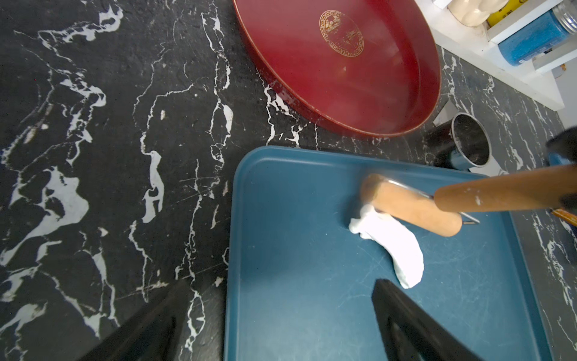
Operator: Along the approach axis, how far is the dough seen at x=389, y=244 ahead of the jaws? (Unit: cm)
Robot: Around 8.3 cm forward.
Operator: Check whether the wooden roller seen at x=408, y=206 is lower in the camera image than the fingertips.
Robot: No.
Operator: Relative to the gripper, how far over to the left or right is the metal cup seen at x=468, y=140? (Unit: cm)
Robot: 25.9 cm right, roughly.
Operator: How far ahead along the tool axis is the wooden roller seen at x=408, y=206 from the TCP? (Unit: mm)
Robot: The wooden roller seen at x=408, y=206 is 93 mm ahead.
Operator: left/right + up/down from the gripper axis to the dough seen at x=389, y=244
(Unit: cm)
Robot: In the gripper's frame, pointing the fingers straight at the dough seen at x=389, y=244 calls for a shift of 10.4 cm right and 5.5 cm down.
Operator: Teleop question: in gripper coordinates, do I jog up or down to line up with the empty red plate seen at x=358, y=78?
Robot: For pointing at the empty red plate seen at x=358, y=78, the required vertical shift in gripper coordinates is up.
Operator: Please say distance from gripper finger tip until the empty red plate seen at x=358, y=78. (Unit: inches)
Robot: Around 10.2 in to the empty red plate seen at x=358, y=78.
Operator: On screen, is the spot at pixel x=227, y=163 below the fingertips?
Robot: No.
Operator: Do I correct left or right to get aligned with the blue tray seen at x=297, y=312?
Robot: For the blue tray seen at x=297, y=312, it's right.
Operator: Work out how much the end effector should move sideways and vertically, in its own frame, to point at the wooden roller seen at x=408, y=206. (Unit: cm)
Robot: The alignment correction needed for the wooden roller seen at x=408, y=206 in the gripper frame is 11.8 cm right and 2.0 cm down.
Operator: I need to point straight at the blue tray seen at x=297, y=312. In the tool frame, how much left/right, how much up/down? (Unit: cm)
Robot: The in-plane displacement from the gripper axis to the blue tray seen at x=297, y=312 amounts to 1.2 cm right and 8.0 cm down.
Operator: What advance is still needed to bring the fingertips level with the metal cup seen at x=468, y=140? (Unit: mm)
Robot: About 207 mm along the axis.
